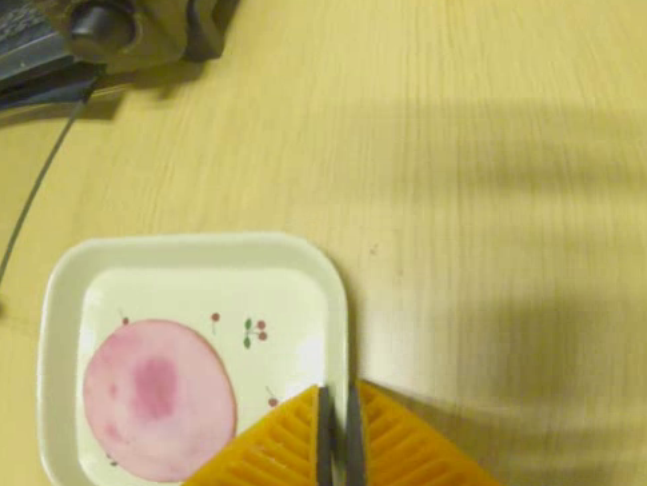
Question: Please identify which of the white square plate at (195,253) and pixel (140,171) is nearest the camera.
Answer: the white square plate at (195,253)

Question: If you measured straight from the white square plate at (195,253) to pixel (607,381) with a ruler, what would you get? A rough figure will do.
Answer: 17 centimetres

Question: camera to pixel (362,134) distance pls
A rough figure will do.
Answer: 18 centimetres

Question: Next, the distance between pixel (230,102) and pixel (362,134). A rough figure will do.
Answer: 8 centimetres

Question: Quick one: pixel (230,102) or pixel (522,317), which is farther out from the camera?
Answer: pixel (230,102)

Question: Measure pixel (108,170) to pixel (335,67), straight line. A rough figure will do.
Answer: 14 centimetres

